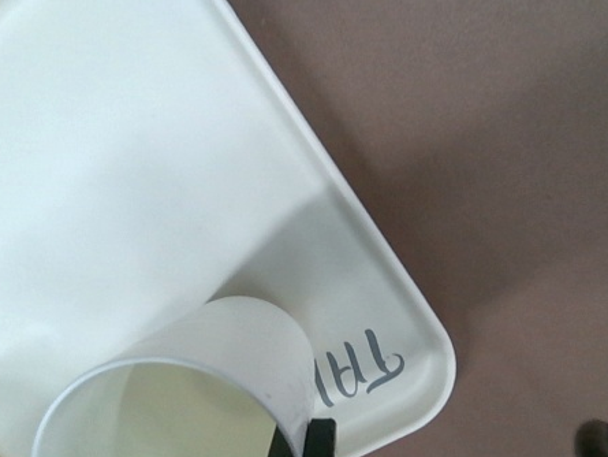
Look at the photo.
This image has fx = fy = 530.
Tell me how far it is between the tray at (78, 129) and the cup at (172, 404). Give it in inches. about 4.2 in
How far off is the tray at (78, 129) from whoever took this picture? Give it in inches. about 7.9 in
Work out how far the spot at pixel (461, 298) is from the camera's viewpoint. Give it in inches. about 7.9 in
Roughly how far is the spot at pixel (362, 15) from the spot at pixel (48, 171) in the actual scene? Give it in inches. about 5.1 in
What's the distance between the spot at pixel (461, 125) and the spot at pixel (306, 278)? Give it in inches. about 3.1 in
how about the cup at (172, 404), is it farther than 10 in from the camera no
